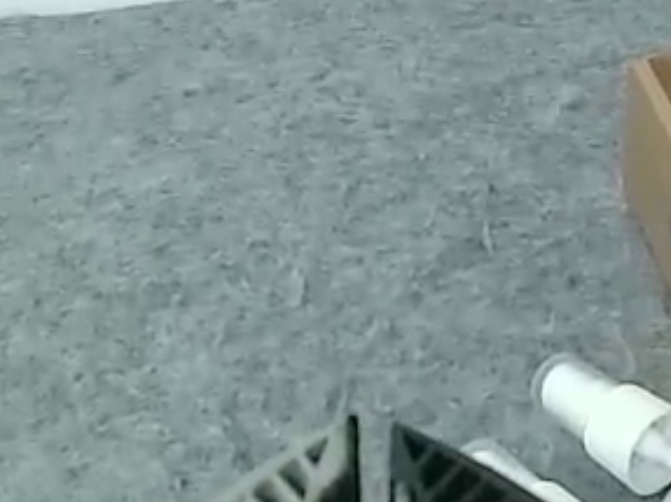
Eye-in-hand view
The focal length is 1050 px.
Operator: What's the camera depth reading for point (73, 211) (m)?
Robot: ~0.372 m
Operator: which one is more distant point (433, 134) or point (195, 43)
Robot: point (195, 43)
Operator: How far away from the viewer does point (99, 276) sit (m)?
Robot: ~0.350 m
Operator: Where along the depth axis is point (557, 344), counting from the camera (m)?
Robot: ~0.306 m
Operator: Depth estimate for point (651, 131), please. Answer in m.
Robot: ~0.309 m
